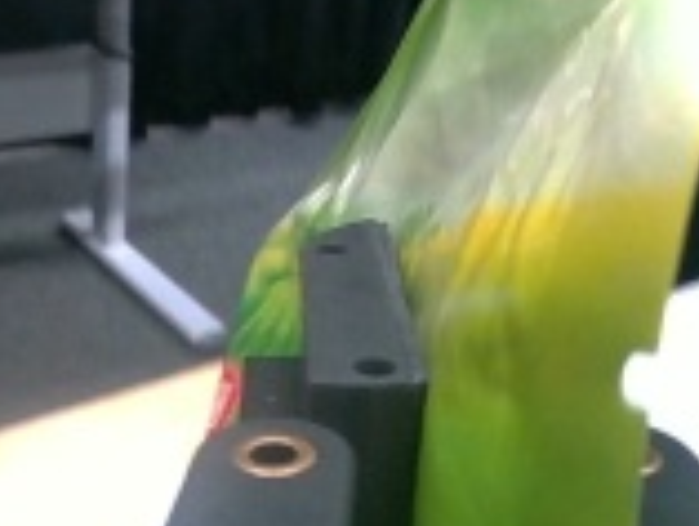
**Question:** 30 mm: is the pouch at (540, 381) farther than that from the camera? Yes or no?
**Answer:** yes

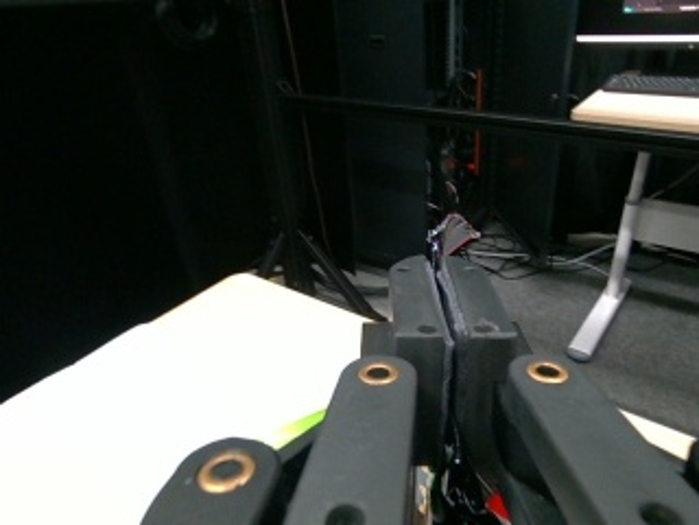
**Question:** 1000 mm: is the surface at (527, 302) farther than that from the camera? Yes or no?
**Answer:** yes

